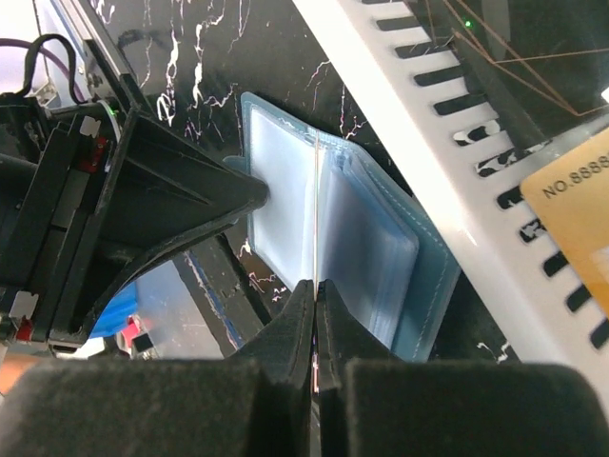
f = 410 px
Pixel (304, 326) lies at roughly 4 in from the camera.
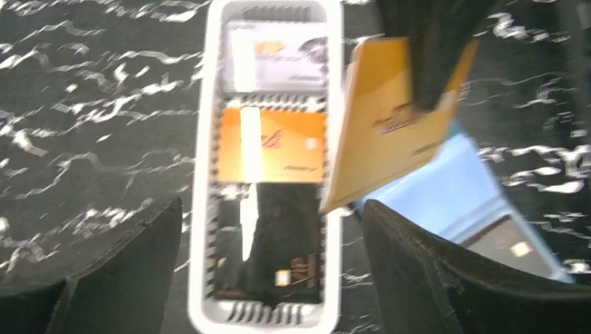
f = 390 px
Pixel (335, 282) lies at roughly 11 in from the camera.
